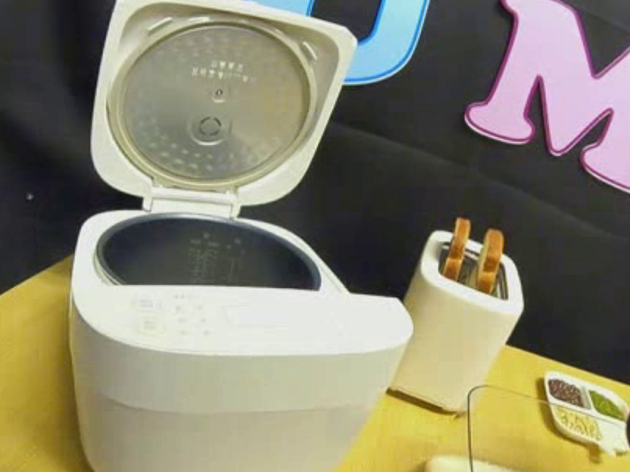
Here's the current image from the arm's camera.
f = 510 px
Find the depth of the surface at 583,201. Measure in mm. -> 731 mm.
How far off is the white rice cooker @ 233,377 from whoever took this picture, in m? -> 0.257 m.
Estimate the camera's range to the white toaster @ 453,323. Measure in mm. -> 497 mm.
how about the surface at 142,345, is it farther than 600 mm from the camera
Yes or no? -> No.
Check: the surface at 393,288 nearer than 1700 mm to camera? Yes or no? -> Yes.
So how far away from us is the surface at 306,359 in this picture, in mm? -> 269 mm.
